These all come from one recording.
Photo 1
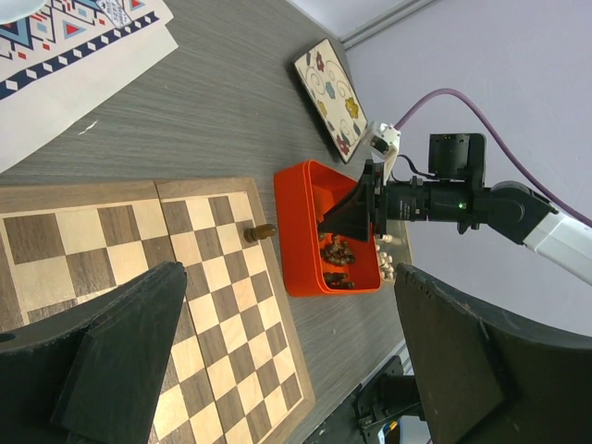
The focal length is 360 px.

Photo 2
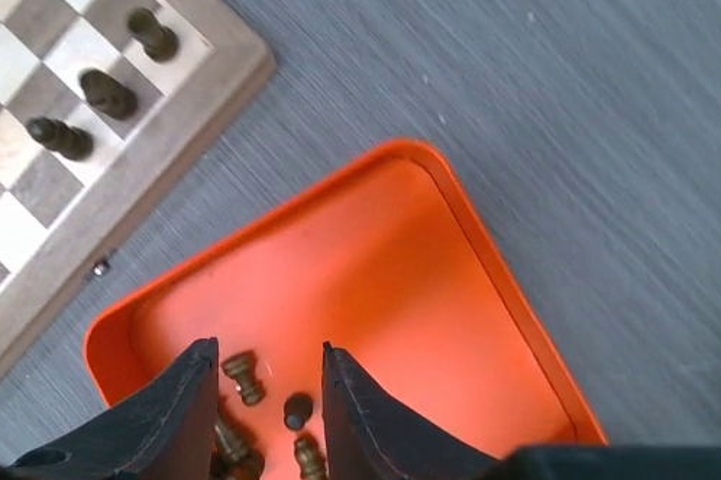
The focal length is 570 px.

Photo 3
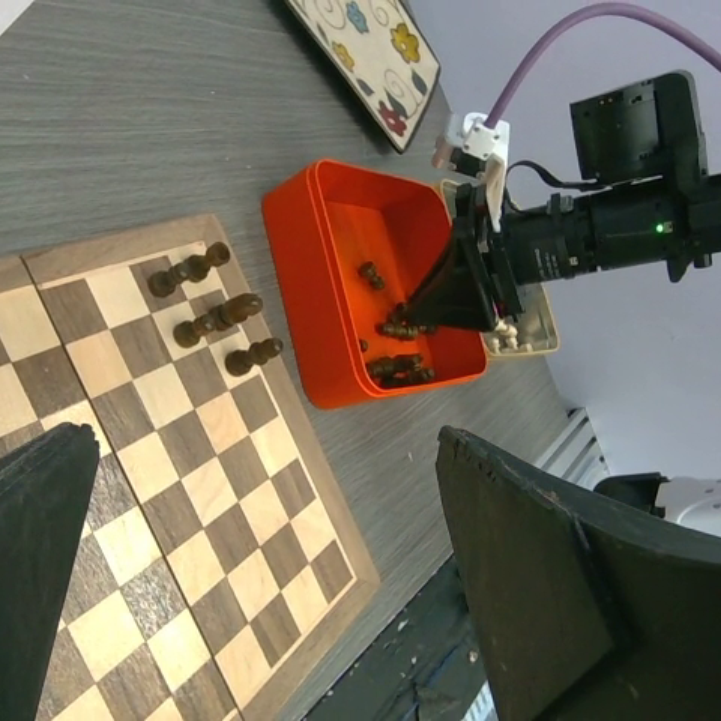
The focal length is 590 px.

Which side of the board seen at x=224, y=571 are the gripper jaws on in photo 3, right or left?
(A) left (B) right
(B) right
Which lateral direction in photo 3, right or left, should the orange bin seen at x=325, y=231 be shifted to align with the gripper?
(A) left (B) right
(A) left
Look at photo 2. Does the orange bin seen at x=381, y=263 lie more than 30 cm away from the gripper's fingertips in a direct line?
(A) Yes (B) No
(B) No
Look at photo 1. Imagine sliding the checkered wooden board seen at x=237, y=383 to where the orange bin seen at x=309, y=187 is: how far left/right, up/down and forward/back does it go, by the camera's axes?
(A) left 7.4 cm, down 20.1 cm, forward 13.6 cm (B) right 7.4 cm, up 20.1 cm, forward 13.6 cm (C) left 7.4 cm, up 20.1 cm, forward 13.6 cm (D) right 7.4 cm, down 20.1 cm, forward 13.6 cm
(B) right 7.4 cm, up 20.1 cm, forward 13.6 cm
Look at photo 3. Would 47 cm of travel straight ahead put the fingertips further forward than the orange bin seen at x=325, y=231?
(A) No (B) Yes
(B) Yes
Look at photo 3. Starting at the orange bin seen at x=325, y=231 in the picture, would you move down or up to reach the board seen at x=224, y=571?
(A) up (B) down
(B) down
